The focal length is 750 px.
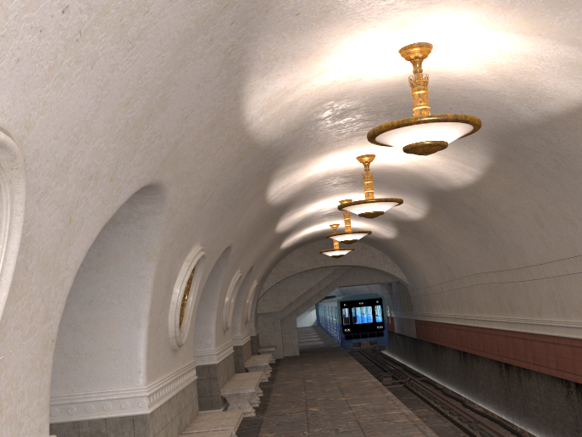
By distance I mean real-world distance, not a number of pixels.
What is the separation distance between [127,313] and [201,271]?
2.21m

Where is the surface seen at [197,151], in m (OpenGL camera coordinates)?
(-0.75, 0.54, -6.17)

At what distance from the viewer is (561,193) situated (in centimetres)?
949

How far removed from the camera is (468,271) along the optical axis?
1660cm

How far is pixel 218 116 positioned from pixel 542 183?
5.42 metres

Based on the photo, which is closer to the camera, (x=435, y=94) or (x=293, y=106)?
(x=293, y=106)

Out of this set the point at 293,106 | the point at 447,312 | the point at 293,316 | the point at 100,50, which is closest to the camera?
the point at 100,50

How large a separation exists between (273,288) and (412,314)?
506 centimetres

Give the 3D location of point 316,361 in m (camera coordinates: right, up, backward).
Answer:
(0.82, -4.61, -24.10)

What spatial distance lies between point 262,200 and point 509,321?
603 cm

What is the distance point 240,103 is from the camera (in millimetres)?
6071

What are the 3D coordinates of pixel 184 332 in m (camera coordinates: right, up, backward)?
(-1.26, -1.35, -8.94)

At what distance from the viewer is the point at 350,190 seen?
14896 millimetres

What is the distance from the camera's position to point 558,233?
10.5 m

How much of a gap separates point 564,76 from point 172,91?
153 inches

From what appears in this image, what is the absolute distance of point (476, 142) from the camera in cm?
973

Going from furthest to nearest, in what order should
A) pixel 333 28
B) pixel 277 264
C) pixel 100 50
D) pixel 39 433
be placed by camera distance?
pixel 277 264 → pixel 333 28 → pixel 39 433 → pixel 100 50

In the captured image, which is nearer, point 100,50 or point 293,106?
point 100,50

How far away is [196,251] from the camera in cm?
852

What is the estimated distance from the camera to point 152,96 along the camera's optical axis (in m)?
4.44

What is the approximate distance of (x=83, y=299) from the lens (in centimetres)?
699

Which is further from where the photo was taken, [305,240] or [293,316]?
[293,316]

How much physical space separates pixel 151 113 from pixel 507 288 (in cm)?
1094
